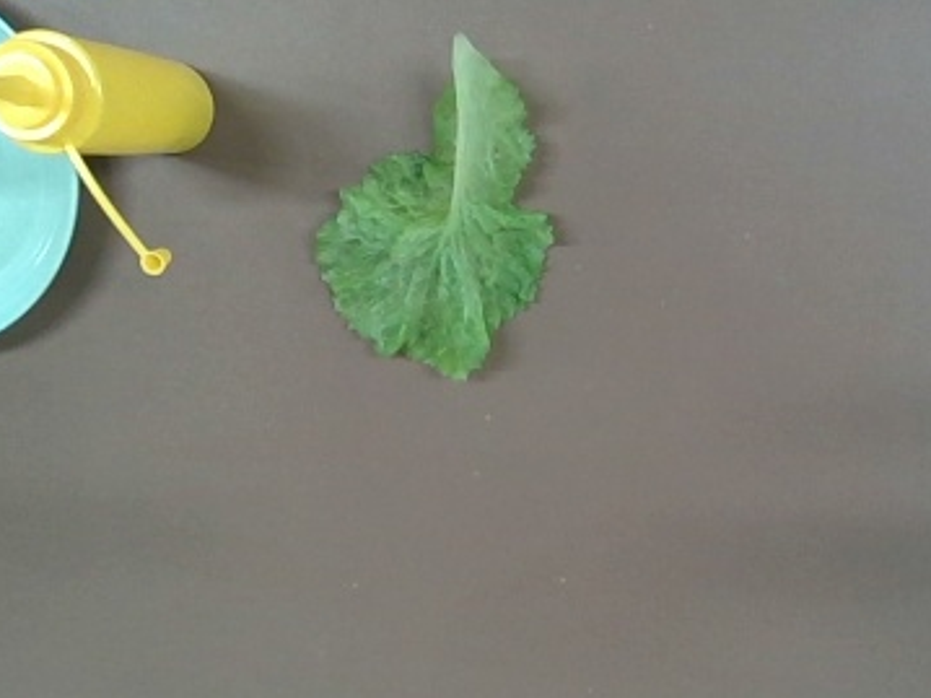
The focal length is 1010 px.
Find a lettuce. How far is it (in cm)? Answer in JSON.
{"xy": [442, 234], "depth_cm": 52.2}
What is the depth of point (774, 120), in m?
0.521
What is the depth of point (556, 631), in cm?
59.1
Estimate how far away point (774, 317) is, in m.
0.545
